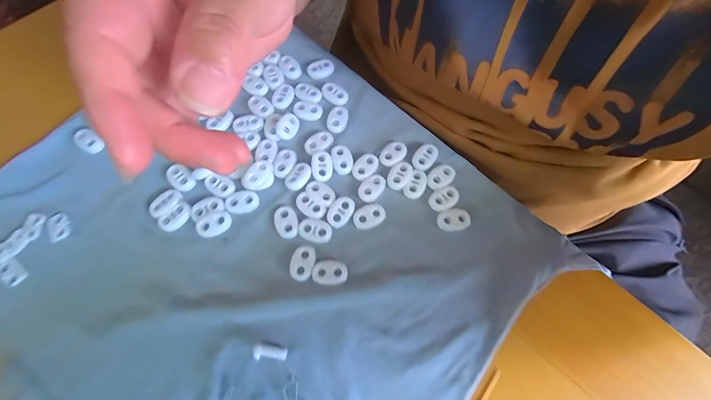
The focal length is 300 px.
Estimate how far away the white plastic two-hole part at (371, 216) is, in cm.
20.3
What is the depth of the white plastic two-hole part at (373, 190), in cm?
21.0
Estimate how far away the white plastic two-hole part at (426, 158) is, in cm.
21.9
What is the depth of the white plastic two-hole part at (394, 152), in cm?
22.0
